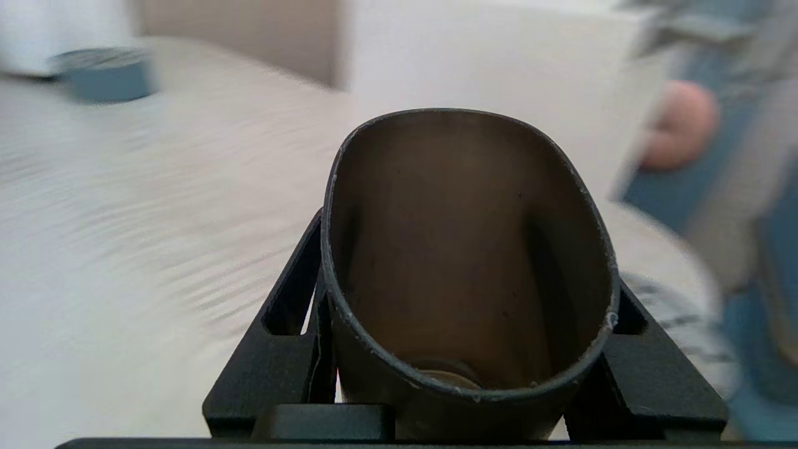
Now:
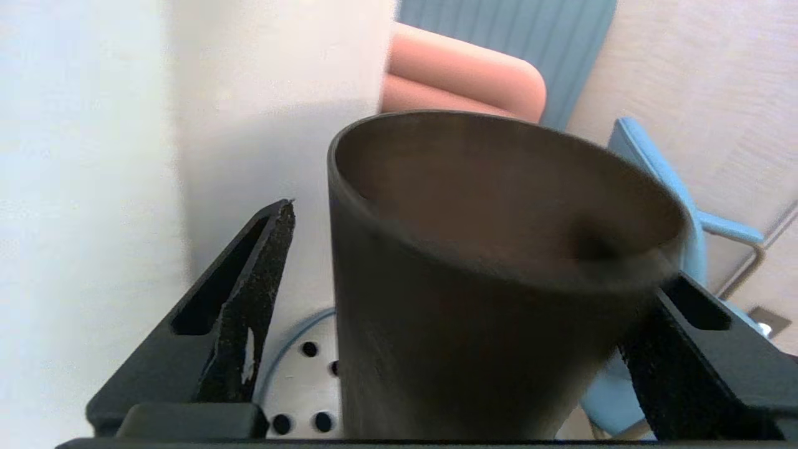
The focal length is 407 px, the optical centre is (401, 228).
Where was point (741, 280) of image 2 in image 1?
out of view
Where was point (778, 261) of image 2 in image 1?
out of view
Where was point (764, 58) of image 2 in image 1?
out of view
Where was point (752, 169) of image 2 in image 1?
out of view
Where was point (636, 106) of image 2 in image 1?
out of view
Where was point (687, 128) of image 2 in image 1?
out of view
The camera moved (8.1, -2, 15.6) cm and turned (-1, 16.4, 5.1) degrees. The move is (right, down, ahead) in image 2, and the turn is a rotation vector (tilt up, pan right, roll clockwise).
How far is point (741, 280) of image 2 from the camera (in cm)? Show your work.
Same point in image 1: out of view, so can't triangulate
Estimated depth ≈ 100.2 cm
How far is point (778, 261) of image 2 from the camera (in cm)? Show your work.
Same point in image 1: out of view, so can't triangulate
Estimated depth ≈ 99.6 cm
